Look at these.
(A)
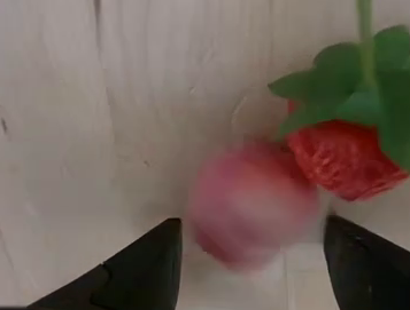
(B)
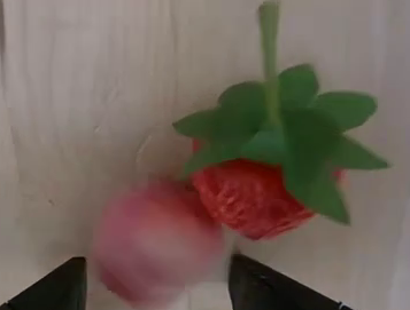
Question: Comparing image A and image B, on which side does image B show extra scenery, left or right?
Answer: right

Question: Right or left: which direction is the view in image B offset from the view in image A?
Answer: right

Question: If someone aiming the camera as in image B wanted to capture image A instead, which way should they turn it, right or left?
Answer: left

